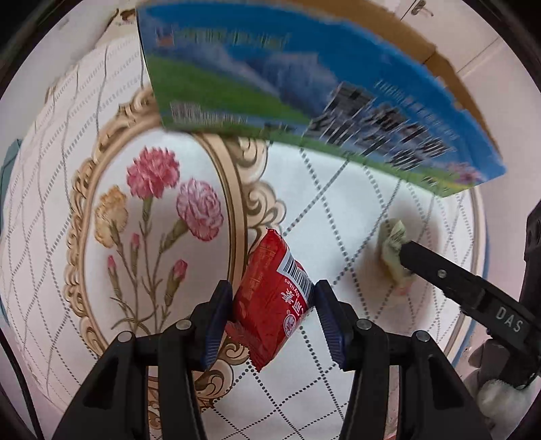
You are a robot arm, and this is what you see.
Taking 0.05 m as the threshold, is the point at (354, 124) beyond it from the camera?

yes

Taking 0.1 m as the threshold, is the point at (341, 338) beyond it from the camera?

no

Taking 0.3 m as the threshold, is the point at (148, 318) beyond it from the camera?

no

Taking 0.07 m as the threshold, is the point at (193, 236) beyond it from the camera?

yes

Taking 0.5 m as the threshold, is the point at (449, 217) beyond it from the camera?

no

Taking 0.07 m as the threshold, is the point at (281, 284) beyond it from the camera?

yes

What is the distance between the camera and the point at (254, 399)? Report lengths in m. Leave out the unit.

0.145

